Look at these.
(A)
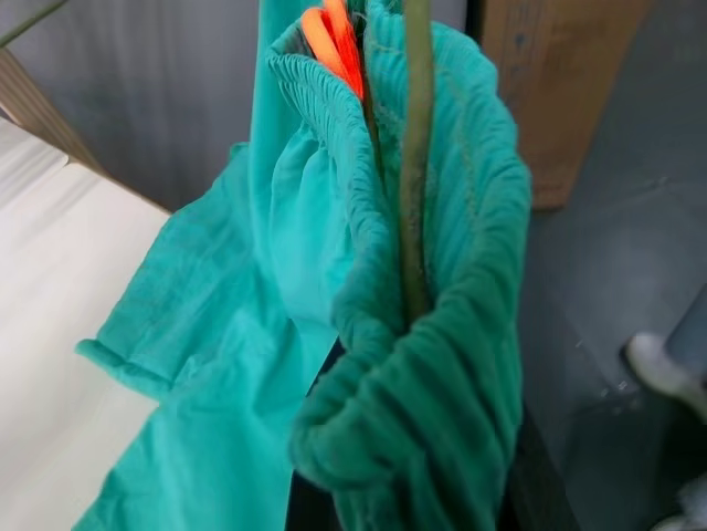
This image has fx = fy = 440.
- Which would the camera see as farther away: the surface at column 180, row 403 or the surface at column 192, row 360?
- the surface at column 192, row 360
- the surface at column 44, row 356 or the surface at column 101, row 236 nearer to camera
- the surface at column 44, row 356
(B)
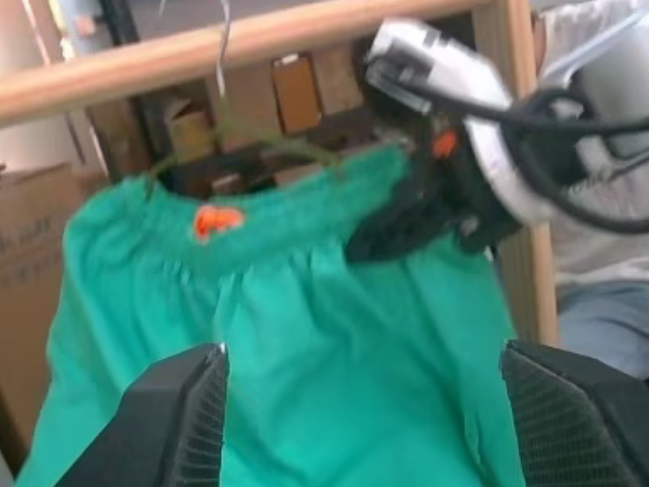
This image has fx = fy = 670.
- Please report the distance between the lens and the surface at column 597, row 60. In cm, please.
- 29.2 cm
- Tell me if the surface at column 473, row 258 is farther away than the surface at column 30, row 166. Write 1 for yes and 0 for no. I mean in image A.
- 0
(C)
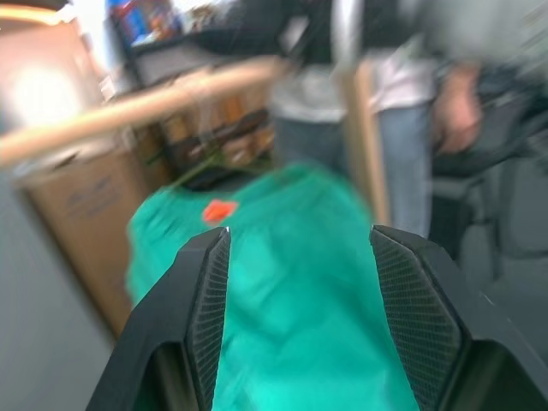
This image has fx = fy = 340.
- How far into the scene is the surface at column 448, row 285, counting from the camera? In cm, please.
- 6.8 cm
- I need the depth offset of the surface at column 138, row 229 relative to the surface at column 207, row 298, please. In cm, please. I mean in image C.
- 32.8 cm
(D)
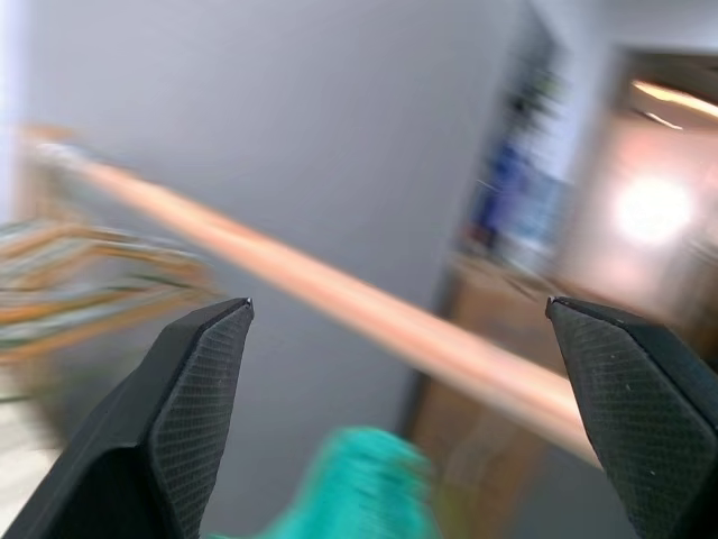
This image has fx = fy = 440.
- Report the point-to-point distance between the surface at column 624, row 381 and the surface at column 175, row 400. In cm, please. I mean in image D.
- 7.4 cm
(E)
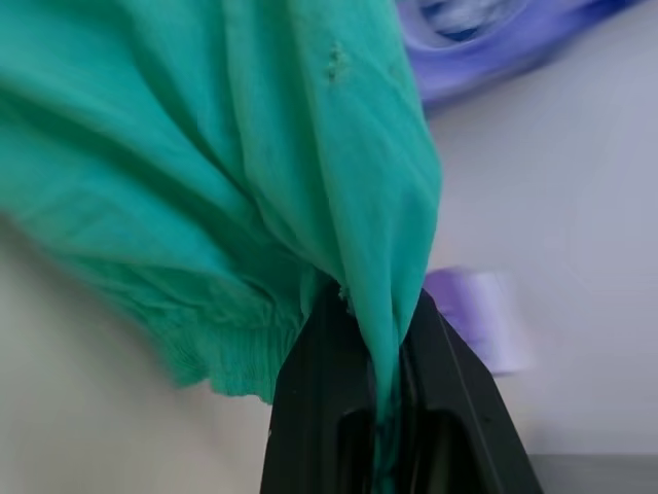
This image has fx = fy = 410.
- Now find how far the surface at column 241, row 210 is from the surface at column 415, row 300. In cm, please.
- 4.3 cm
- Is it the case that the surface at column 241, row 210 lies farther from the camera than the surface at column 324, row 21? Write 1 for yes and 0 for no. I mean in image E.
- 1
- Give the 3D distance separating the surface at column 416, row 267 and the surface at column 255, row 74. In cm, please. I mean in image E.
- 4.5 cm
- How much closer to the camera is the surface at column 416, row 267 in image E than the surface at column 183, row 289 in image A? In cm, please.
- 22.7 cm
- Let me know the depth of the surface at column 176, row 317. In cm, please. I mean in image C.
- 6.4 cm
